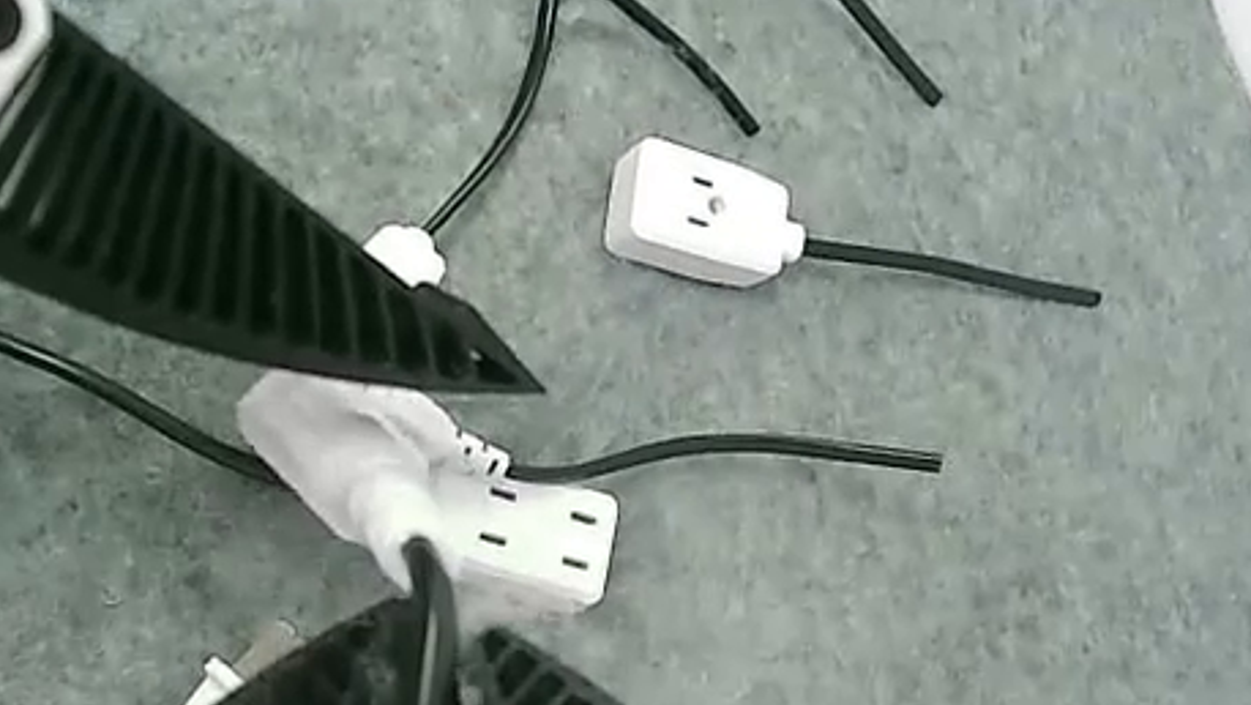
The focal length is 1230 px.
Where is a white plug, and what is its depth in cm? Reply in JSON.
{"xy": [692, 214], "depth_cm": 34.0}
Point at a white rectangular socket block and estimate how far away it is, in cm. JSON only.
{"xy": [533, 542], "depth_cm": 30.4}
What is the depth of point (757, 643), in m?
0.344
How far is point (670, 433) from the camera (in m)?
0.347
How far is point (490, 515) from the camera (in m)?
0.303
